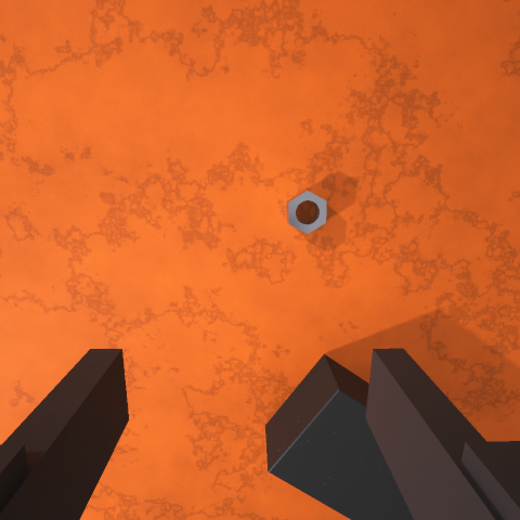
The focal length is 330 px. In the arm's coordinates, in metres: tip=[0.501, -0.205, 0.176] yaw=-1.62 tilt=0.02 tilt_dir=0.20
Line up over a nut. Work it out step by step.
Nut: at (315, 219)
Spot straight below the gripper: (250, 263)
Offset right in the image ≈ 0.045 m
Offset up in the image ≈ 0.034 m
Image right, in the arm's axes = (cos(yaw), sin(yaw)) = (cos(-1.62), sin(-1.62)) = (-0.049, -0.999)
Image up, in the arm's axes = (-sin(yaw), cos(yaw)) = (0.999, -0.049)
Move = offset right * image right + offset up * image up = 0.045 * (-0.049, -0.999) + 0.034 * (0.999, -0.049) = (0.032, -0.047) m
Target = tip + move = (0.501, -0.205) + (0.032, -0.047) = (0.533, -0.252) m
Length of the move = sqrt(0.032^2 + (-0.047)^2) = 0.057 m
Lined up to begin with (within 0.02 m)? 0.057 >= 0.02, so no
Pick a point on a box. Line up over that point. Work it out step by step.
Box: at (333, 446)
Spot straight below the gripper: (250, 263)
Offset right in the image ≈ 0.058 m
Offset up in the image ≈ -0.118 m
Image right, in the arm's axes = (cos(yaw), sin(yaw)) = (cos(-1.62), sin(-1.62)) = (-0.049, -0.999)
Image up, in the arm's axes = (-sin(yaw), cos(yaw)) = (0.999, -0.049)
Move = offset right * image right + offset up * image up = 0.058 * (-0.049, -0.999) + (-0.118) * (0.999, -0.049) = (-0.121, -0.052) m
Target = tip + move = (0.501, -0.205) + (-0.121, -0.052) = (0.380, -0.257) m
Length of the move = sqrt((-0.121)^2 + (-0.052)^2) = 0.132 m
Lined up to begin with (within 0.02 m)? 0.132 >= 0.02, so no
